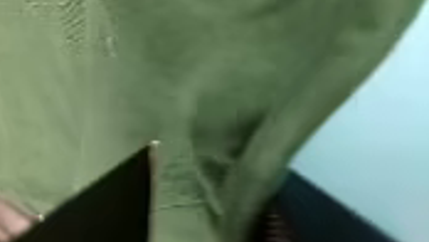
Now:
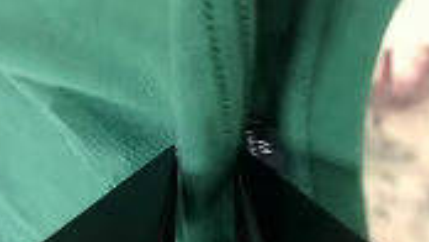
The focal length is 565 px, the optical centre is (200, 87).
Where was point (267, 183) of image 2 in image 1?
on the gripper
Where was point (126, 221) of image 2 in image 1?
on the gripper
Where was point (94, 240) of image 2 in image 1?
on the gripper
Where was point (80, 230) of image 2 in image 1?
on the gripper
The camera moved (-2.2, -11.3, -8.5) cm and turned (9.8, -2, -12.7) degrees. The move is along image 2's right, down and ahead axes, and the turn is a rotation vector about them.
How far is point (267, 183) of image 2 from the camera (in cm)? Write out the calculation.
Same point in image 1: it moves with the camera, so can't triangulate
Depth ≈ 16.4 cm
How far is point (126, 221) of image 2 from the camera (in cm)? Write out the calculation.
Same point in image 1: it moves with the camera, so can't triangulate
Depth ≈ 13.9 cm
